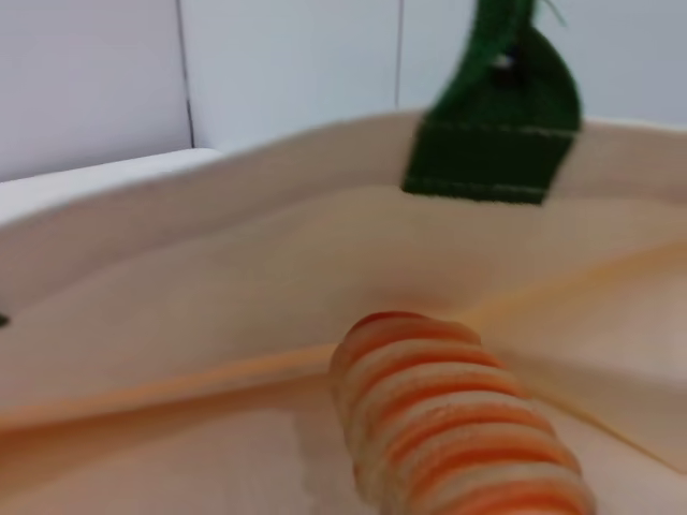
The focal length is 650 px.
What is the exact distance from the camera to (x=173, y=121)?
833 millimetres

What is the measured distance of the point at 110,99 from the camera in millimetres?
774

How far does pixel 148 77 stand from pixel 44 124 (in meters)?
0.133

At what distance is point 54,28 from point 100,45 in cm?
5.2

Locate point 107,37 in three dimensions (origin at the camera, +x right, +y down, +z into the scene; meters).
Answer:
(-0.276, -0.253, 0.746)

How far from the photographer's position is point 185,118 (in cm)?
84.1

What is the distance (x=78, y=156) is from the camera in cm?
77.5

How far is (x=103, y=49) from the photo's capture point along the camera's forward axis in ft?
2.457

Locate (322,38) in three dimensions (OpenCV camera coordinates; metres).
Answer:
(-0.025, -0.195, 0.575)

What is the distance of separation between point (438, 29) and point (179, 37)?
442 millimetres

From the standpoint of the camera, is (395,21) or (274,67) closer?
(395,21)

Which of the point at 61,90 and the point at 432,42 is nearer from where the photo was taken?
the point at 432,42

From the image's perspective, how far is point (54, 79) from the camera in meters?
0.727

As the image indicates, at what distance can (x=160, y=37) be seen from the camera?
2.573 ft

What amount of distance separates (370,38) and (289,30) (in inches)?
4.86

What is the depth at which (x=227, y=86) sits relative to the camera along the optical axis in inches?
29.20

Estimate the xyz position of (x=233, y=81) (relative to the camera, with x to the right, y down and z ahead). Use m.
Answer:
(-0.131, -0.198, 0.727)

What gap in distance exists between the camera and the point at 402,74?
0.507 metres

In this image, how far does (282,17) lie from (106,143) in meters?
0.301

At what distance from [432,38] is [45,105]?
477mm
